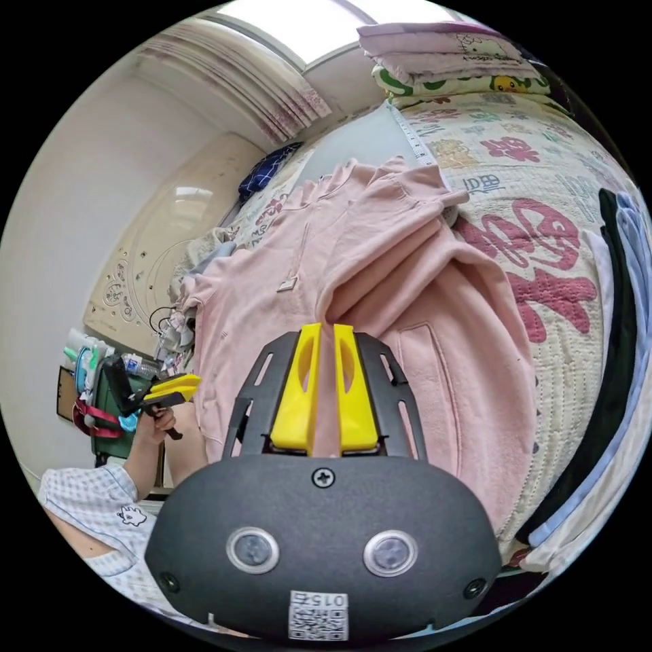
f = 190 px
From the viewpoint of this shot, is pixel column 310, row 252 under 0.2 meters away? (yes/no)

No.

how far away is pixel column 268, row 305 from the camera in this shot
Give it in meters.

The z-distance from the camera to pixel column 268, row 305 is 0.522 meters.

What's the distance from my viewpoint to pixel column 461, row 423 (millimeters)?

The distance between the lens and pixel column 461, row 423 is 184 millimeters.

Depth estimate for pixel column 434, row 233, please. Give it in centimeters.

Pixel column 434, row 233 is at a depth of 26.3 centimeters.

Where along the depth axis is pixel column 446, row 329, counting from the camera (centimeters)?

In this image, the depth of pixel column 446, row 329 is roughly 23.8 centimeters.

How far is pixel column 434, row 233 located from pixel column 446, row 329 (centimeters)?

The straight-line distance between pixel column 434, row 233 and pixel column 446, row 329 is 16.0 centimeters.

